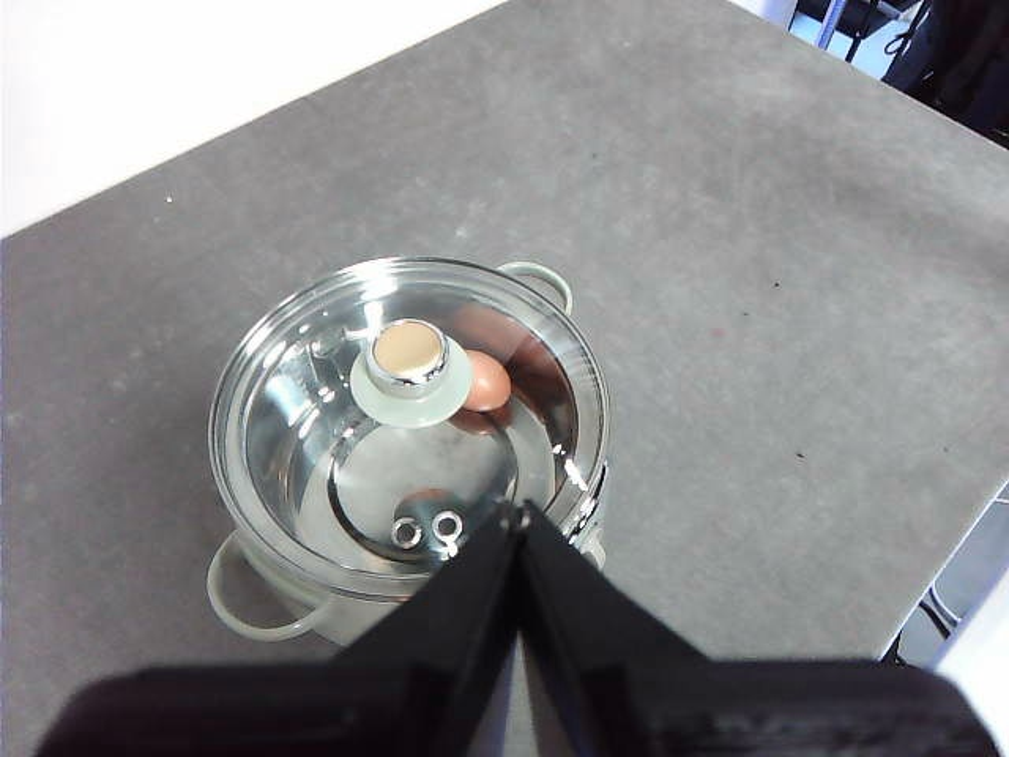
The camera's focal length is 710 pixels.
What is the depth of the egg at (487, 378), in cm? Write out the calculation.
Real size ≈ 4.1 cm
Opposite edges: (485, 410), (490, 355)
Size in pixels = √((490 − 485)² + (410 − 355)²) = 55 px
Depth = focal length × real size / size in pixels = 710 × 4.1 / 55 = 52.9 cm
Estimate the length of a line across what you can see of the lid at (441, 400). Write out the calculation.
Real size ≈ 24.2 cm
Opposite edges: (225, 502), (581, 335)
Size in pixels = √((581 − 225)² + (502 − 335)²) = 393 px
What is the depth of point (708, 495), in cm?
56.8
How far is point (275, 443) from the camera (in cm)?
47.0
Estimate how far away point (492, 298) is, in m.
0.509
